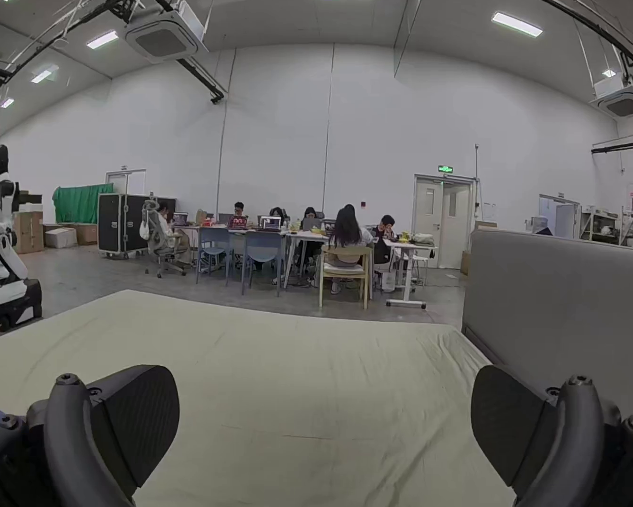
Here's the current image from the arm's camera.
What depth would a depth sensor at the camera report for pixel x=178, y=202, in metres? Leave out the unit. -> 6.35
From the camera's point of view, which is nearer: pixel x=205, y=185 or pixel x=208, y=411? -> pixel x=208, y=411
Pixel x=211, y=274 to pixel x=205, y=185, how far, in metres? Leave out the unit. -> 3.00
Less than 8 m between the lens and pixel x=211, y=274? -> yes
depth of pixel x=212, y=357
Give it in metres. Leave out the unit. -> 0.88
